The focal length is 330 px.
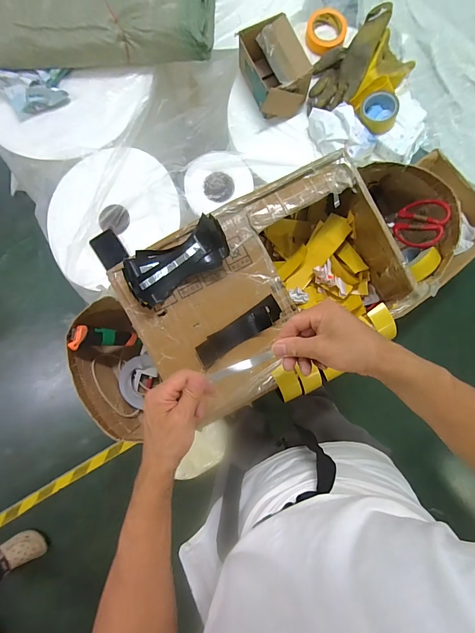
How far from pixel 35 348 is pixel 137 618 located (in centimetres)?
133.8

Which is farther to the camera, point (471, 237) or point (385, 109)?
point (471, 237)

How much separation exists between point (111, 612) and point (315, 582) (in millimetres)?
233

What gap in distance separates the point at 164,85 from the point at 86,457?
4.624 feet

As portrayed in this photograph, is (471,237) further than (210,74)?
Yes

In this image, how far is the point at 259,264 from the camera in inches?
22.70

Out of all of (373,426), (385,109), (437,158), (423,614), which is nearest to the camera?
(423,614)

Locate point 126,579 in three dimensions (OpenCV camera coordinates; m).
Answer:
(-0.117, 0.280, 0.351)

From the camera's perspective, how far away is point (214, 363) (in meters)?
0.57

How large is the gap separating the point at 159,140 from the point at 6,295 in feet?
3.18

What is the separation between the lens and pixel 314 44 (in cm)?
93.2

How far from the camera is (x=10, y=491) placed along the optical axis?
4.647 ft

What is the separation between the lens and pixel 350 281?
0.70 meters

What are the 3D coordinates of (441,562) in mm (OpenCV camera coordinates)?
(147, 178, 232)

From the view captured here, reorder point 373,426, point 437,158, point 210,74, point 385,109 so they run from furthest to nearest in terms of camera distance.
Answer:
point 373,426 > point 437,158 > point 210,74 > point 385,109

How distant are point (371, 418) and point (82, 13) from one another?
1.62 metres

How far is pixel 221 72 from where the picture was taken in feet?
3.21

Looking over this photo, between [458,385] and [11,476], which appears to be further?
[11,476]

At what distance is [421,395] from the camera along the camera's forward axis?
1.219 ft

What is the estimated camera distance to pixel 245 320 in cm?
55.0

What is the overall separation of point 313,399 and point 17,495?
1326mm

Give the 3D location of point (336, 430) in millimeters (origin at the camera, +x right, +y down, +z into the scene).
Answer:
(204, 235, 675)

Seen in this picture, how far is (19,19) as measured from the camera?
0.88 metres
